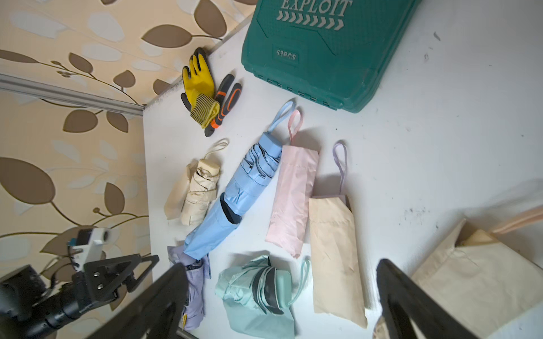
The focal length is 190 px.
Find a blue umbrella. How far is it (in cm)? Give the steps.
Pixel: (257, 168)
Edge pixels: (234, 174), (260, 193)
Size in pixels = √((260 − 234)² + (193 − 174)²) = 32 px
Real size ≈ 6.4 cm
Depth = focal length × real size ÷ size in pixels = 190 × 6.4 ÷ 32 = 38.0 cm
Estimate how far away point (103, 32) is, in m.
0.436
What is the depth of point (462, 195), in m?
0.220
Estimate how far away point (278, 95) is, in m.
0.371
